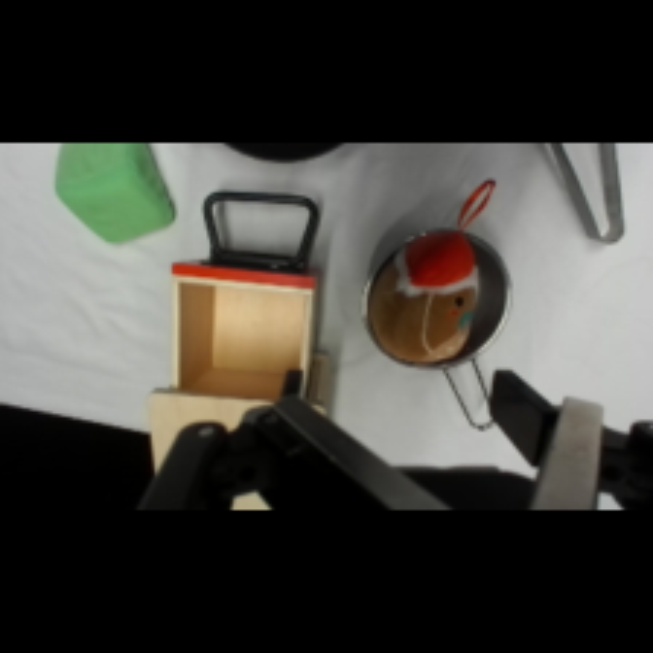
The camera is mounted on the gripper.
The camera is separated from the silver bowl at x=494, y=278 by 31.9 cm.
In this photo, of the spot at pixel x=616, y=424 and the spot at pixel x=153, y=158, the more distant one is the spot at pixel x=616, y=424.
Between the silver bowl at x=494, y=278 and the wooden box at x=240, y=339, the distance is 26.0 cm.
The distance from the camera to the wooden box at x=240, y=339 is 38.4 cm.
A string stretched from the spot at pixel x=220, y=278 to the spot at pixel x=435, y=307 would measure 17.3 cm.
